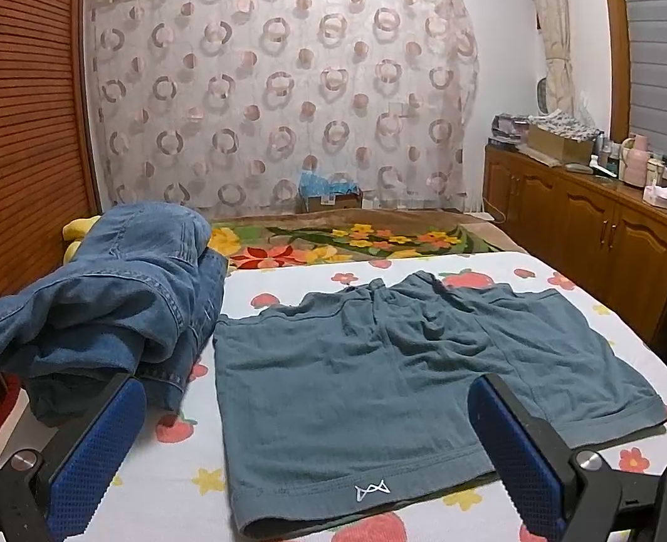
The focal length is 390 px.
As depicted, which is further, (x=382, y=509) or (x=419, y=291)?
(x=419, y=291)

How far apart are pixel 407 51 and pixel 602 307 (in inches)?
76.51

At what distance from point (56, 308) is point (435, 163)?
2.19m

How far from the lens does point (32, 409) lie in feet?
0.78

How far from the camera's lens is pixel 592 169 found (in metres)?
1.51

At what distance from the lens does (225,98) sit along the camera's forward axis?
189.4cm

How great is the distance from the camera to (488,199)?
7.279ft

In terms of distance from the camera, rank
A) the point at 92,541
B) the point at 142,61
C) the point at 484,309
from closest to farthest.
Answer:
the point at 92,541 → the point at 484,309 → the point at 142,61

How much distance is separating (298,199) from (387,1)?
4.141ft

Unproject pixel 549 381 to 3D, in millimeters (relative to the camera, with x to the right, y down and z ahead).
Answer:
(198, 99, 304)

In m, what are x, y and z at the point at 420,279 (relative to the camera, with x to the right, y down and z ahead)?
(0.108, 0.011, 0.474)

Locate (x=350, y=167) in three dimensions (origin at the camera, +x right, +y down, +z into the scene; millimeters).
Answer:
(101, -582, 2141)

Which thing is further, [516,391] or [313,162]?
[313,162]

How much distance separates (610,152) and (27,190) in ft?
7.61

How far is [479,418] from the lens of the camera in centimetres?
10.3

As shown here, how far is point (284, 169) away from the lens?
210.2cm

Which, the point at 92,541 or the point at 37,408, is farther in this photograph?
the point at 37,408

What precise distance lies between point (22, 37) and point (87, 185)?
1.903 ft

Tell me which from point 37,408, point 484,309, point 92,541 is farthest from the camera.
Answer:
point 484,309

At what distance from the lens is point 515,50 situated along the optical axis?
1933 millimetres

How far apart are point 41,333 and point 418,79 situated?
7.148 ft

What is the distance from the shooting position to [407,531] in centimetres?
19.7

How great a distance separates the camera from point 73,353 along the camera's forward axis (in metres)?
0.22
